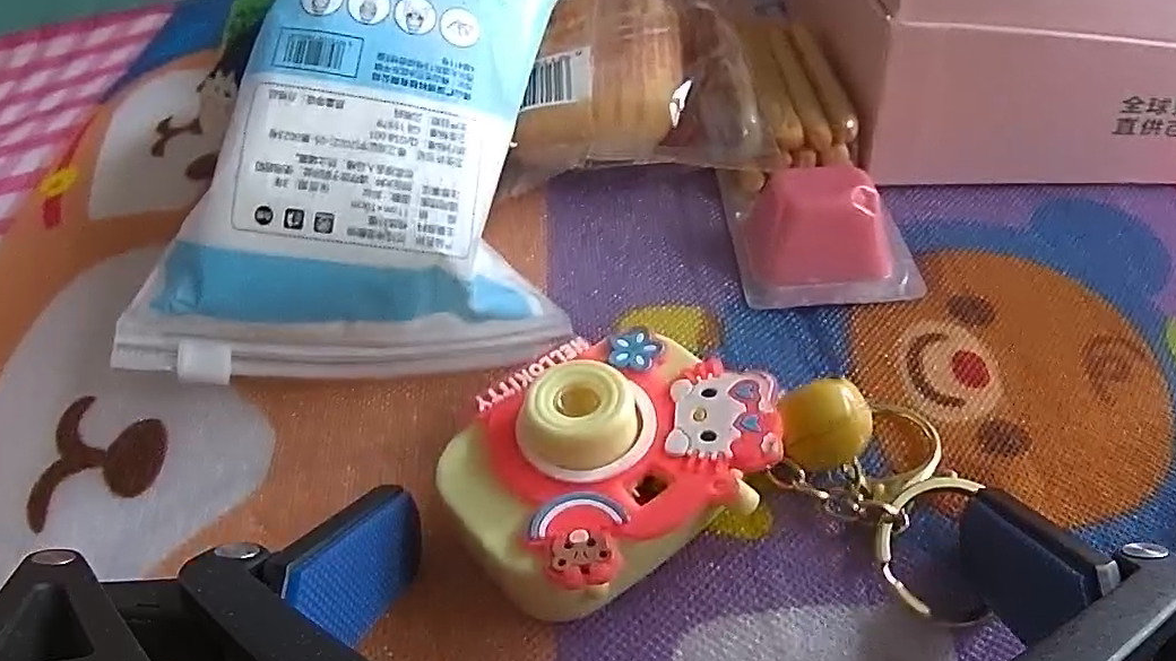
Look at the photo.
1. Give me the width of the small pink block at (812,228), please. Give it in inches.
1.4
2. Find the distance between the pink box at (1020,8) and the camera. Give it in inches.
7.8
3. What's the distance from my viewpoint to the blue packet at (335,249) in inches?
6.3
